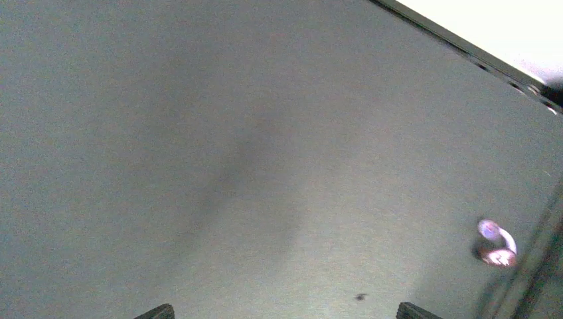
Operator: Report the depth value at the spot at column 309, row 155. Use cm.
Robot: 20.6 centimetres
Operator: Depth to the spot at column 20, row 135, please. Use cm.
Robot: 20.7 centimetres
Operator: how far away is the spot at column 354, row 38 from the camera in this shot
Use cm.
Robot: 21.8 centimetres
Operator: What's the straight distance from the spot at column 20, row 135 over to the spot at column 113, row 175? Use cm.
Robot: 7.6 centimetres
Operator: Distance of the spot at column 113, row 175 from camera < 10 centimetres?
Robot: Nope
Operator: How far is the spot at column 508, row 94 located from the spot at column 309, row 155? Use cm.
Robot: 15.7 centimetres
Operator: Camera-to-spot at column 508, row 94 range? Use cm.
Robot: 21.2 centimetres
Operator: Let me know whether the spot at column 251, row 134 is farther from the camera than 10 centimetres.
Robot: Yep
